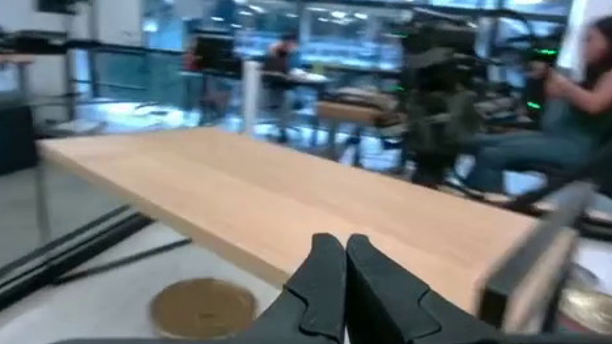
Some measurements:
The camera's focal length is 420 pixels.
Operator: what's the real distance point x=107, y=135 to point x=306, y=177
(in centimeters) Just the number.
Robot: 21.6
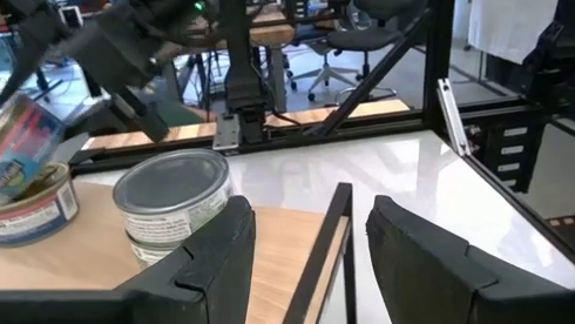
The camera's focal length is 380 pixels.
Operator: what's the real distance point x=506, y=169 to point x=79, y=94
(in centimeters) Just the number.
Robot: 371.3
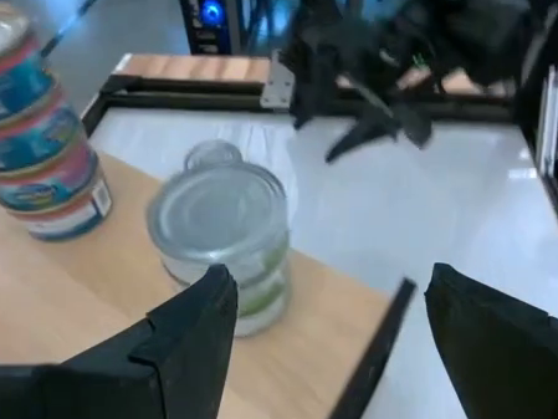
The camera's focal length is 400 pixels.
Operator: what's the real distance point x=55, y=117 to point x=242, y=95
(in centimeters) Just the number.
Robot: 47.3
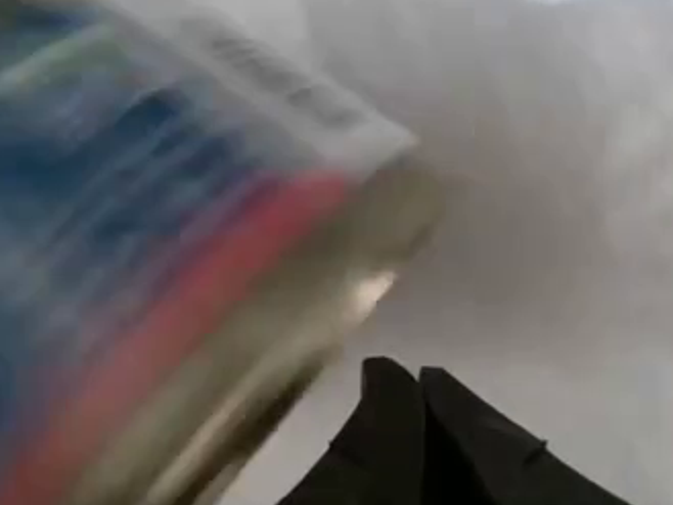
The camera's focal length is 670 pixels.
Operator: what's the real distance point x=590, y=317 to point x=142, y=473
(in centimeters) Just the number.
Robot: 8.0
